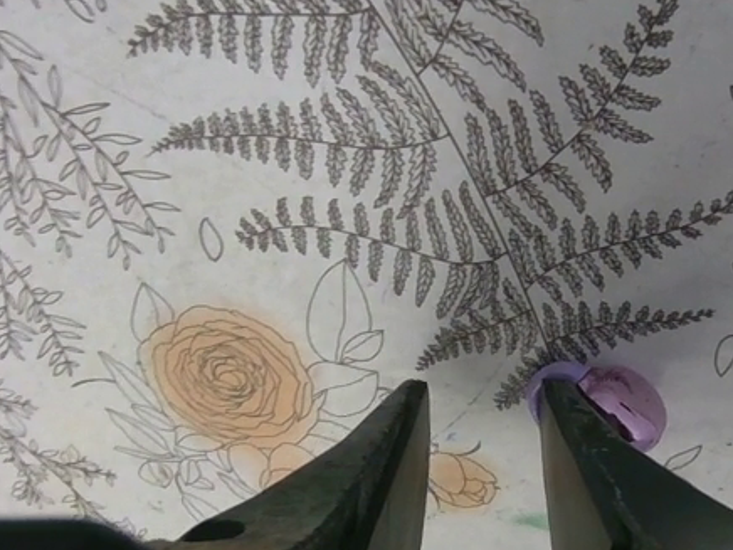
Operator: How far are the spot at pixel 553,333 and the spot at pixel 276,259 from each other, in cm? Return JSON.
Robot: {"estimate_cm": 5.8}
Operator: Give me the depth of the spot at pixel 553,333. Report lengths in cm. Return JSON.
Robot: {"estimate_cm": 14.3}
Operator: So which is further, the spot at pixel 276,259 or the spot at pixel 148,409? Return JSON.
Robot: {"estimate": "spot at pixel 148,409"}
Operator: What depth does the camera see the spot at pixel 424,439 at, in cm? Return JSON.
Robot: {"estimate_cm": 13.3}
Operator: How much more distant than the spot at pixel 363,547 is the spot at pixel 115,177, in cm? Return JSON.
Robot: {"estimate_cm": 7.7}
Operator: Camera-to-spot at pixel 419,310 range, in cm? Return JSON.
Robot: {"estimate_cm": 14.9}
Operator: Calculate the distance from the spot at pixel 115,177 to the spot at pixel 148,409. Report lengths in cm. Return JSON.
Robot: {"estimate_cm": 6.0}
